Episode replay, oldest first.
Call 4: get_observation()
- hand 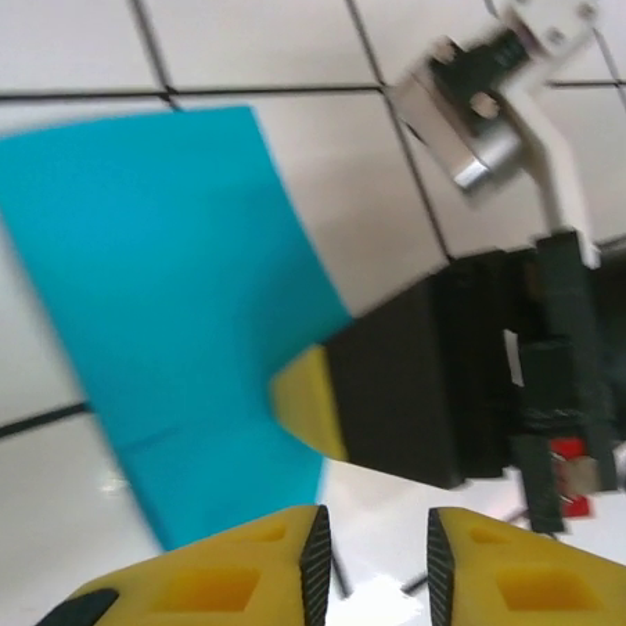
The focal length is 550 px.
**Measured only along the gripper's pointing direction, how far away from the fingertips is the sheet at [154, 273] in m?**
Looks like 0.099 m.

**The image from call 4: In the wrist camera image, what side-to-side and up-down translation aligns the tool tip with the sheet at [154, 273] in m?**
Shift 0.073 m to the left and 0.010 m up.

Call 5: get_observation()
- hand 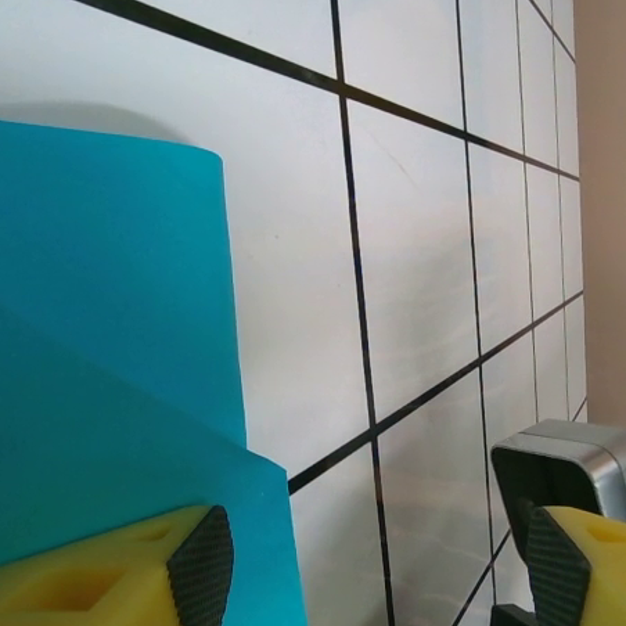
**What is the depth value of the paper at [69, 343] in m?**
It's roughly 0.079 m from the lens.

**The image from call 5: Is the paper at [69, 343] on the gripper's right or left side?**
That's left.

